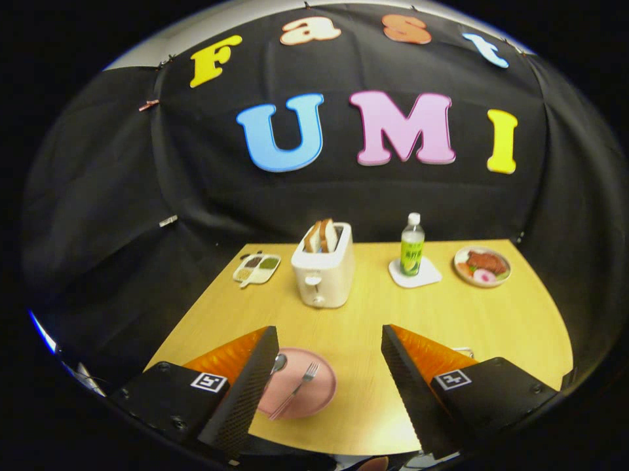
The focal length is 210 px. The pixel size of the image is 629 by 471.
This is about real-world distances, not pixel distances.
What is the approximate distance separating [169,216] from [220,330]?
79.1cm

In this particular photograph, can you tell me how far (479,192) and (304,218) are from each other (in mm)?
739

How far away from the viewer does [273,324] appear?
52.1 centimetres

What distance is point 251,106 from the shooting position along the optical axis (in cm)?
66.0

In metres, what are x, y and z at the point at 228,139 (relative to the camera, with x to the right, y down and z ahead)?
(-0.363, -0.455, 0.756)

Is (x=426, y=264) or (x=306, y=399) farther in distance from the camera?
(x=426, y=264)

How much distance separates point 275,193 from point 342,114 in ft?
1.432

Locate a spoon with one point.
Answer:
(279, 362)

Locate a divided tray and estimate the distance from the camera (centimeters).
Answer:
(257, 268), 78.2 centimeters

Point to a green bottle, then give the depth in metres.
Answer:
(412, 246), 0.515 metres

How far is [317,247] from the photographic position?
0.544 m

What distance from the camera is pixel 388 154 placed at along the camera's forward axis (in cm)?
67.3

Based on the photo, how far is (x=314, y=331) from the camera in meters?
0.480

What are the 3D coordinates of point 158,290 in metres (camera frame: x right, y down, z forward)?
(-0.791, 0.302, 0.836)

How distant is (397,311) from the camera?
48.3 centimetres

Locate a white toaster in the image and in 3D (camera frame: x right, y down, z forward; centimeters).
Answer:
(323,268), at (1.9, 8.5, 47.6)

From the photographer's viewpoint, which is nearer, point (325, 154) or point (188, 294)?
point (325, 154)

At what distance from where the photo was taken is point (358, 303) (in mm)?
544

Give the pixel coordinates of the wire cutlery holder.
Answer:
[462,352]

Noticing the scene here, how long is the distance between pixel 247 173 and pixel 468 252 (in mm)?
908

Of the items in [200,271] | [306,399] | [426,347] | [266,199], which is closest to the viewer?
[426,347]

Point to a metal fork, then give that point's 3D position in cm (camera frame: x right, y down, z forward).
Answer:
(296, 389), at (-4.5, 34.9, 32.0)

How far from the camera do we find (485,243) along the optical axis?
669 mm
